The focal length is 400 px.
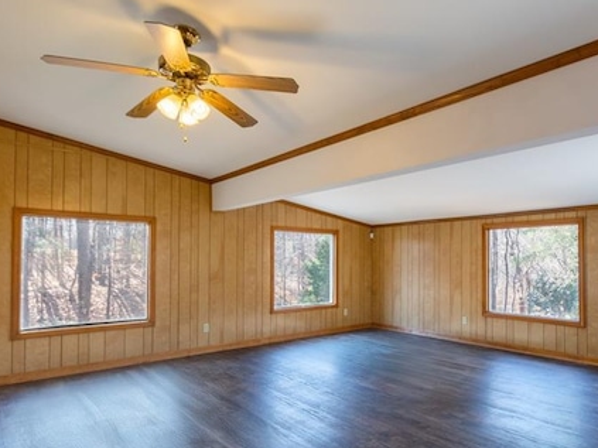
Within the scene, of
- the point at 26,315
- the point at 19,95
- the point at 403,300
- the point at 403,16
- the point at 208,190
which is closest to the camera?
the point at 403,16

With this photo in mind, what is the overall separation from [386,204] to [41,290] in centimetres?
462

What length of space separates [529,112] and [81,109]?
3.91 m

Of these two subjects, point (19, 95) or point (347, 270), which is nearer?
point (19, 95)

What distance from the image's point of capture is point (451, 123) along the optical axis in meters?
2.76

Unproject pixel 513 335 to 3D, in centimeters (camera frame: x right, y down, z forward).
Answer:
(326, 169, 560)

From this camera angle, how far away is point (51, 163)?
5169mm

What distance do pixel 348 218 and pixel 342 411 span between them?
468 cm

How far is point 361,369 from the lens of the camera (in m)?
4.82

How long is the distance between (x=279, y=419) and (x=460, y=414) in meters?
1.56

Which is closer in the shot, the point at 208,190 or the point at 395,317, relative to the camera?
the point at 208,190

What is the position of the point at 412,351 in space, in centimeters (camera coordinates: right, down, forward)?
(170, 190, 570)

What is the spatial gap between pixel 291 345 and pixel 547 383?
12.1 ft

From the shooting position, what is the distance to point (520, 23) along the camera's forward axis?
2001 millimetres

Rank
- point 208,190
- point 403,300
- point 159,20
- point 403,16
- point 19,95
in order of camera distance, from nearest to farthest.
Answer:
point 403,16 < point 159,20 < point 19,95 < point 208,190 < point 403,300

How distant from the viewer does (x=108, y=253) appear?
5.47 metres

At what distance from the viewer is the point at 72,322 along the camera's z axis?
204 inches

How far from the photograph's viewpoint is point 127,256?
5.59 metres

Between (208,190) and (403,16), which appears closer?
(403,16)

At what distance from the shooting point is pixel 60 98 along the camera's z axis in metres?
3.99

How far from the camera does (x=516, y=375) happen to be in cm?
432

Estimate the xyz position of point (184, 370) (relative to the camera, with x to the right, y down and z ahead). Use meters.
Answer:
(-1.35, 1.79, 5.01)

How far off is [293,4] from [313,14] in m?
0.12
